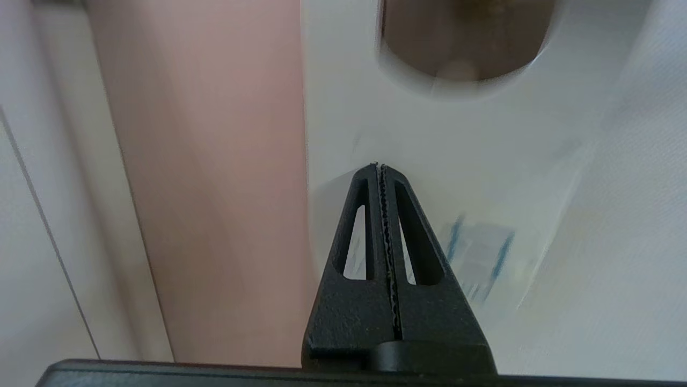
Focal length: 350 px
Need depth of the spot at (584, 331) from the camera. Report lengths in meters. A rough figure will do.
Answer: 0.20 meters
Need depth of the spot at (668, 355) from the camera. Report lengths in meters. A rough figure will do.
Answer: 0.18 meters
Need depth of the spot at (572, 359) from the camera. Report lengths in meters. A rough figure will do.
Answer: 0.21 meters
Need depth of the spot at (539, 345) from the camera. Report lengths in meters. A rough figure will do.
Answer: 0.21 meters
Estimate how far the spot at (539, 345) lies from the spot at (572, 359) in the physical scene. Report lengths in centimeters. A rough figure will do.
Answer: 2 centimeters
